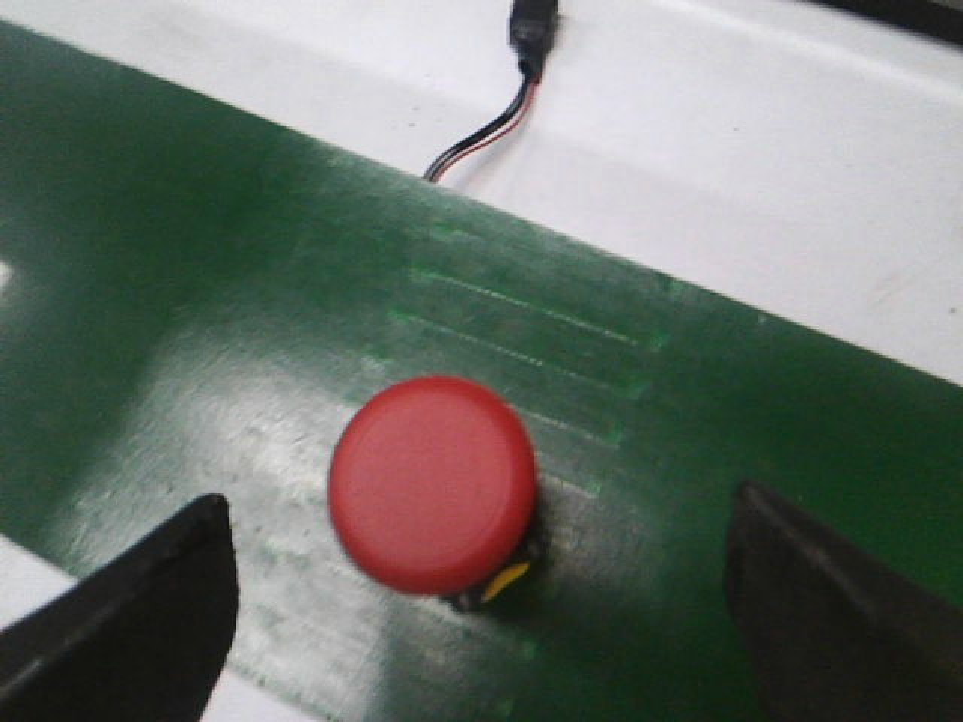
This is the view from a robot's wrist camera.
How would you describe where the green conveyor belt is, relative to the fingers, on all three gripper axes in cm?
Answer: Travel 9.7 centimetres left, 0.9 centimetres up and 13.1 centimetres forward.
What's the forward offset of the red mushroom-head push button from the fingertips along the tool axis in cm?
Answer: Estimated 2.4 centimetres.
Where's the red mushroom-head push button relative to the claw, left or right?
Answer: Left, judging by the image.
